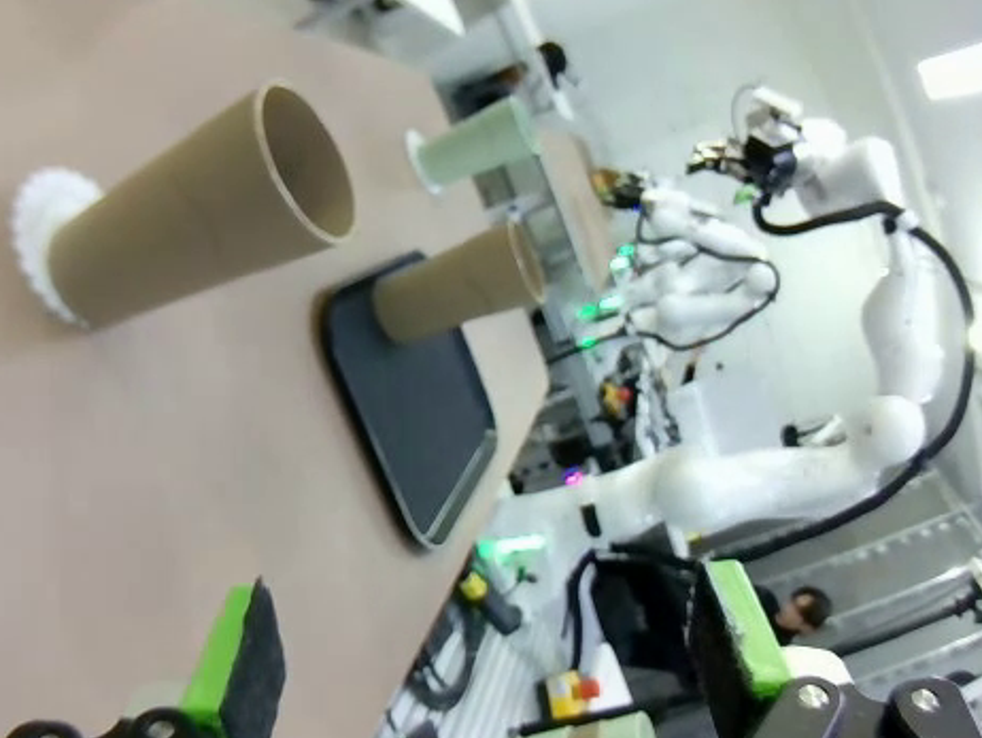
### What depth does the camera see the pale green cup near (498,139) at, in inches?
It's roughly 40.0 in from the lens.

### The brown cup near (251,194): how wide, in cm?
7.1 cm, roughly.

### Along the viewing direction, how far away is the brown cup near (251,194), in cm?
33.5 cm, roughly.

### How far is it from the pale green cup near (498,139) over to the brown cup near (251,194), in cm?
Straight line: 72.7 cm.

